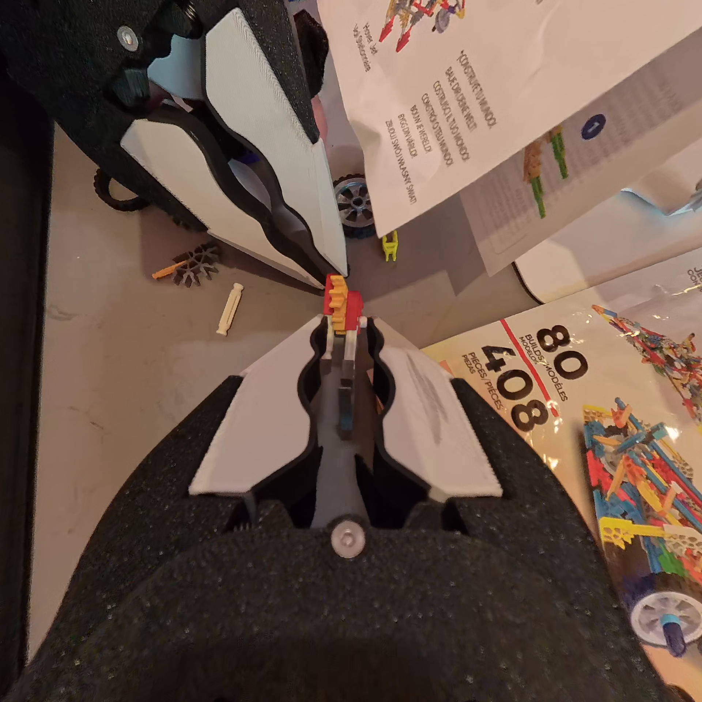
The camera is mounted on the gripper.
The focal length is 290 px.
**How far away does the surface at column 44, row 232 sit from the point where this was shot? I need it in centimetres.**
About 19.7 centimetres.

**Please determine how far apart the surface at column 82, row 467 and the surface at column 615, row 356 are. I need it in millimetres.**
About 300 millimetres.

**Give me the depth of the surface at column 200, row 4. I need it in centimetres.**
About 8.9 centimetres.

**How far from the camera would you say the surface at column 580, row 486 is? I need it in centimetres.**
About 14.5 centimetres.

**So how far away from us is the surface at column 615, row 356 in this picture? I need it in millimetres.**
About 165 millimetres.

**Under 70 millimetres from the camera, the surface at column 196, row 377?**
No.

